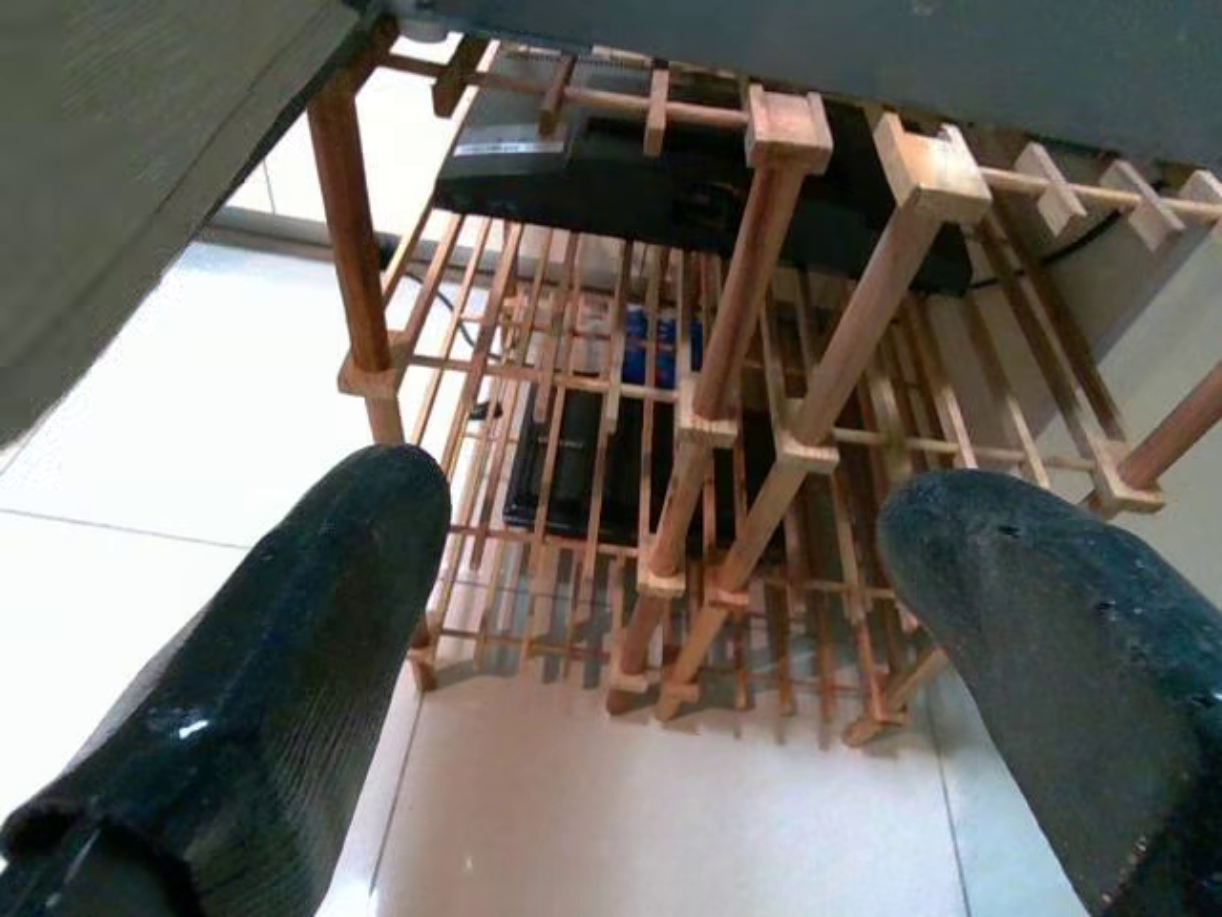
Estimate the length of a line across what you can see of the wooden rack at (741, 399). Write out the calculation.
True size ≈ 49.2 cm
Endpoints: (353, 350), (1176, 455)
Apparent size = sqrt((1176 - 353)^2 + (455 - 350)^2) = 830 px
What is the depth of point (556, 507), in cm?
77.1
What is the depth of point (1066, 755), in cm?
7.2
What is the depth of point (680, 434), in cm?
47.0
